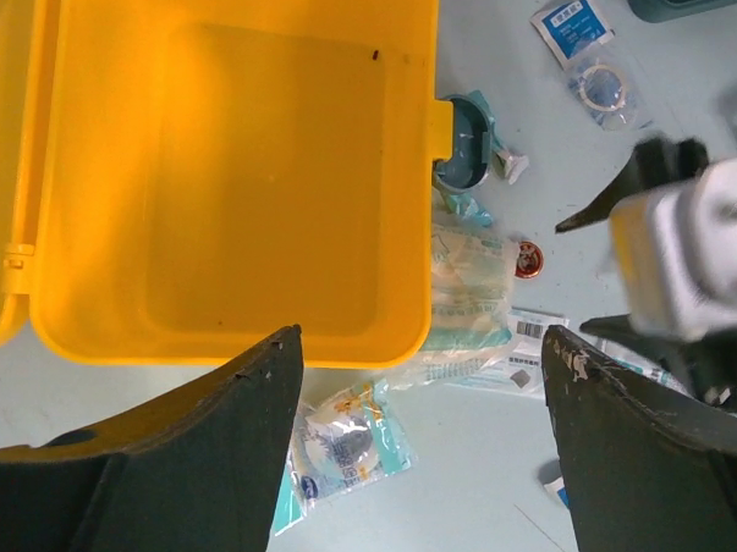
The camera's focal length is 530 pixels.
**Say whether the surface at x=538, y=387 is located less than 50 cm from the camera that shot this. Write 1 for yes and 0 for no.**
1

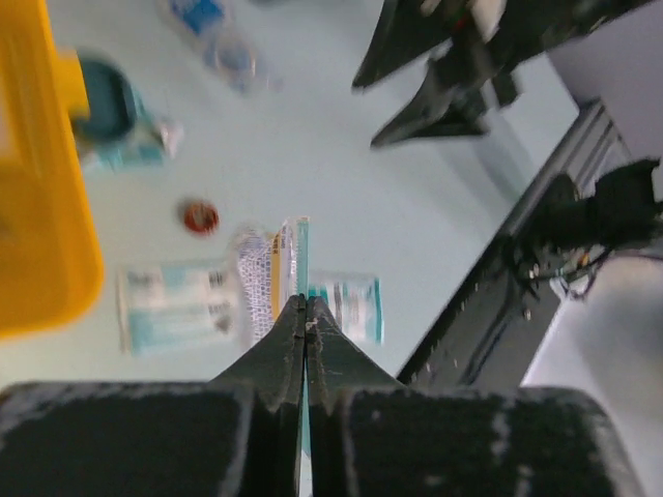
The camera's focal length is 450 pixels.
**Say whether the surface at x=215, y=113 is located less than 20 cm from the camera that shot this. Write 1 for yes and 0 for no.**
0

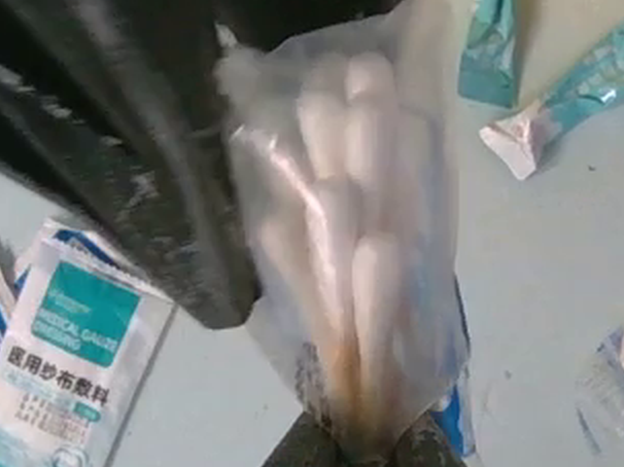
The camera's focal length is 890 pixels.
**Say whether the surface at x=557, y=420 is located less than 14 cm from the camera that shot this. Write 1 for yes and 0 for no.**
0

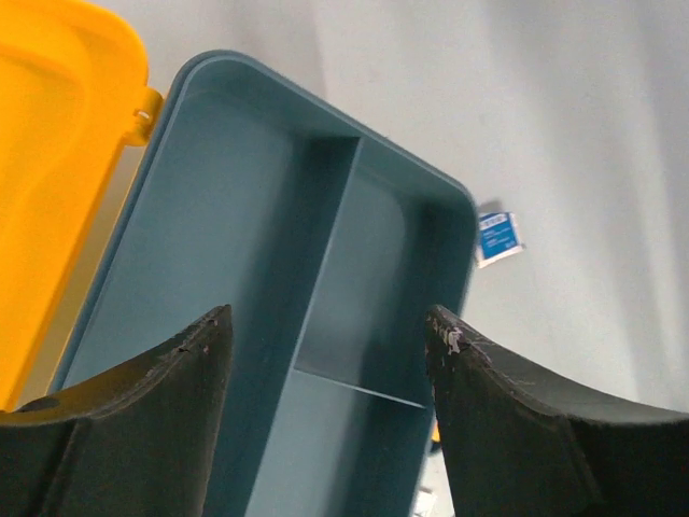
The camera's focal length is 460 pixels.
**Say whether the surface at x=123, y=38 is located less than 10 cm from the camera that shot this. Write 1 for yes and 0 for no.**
0

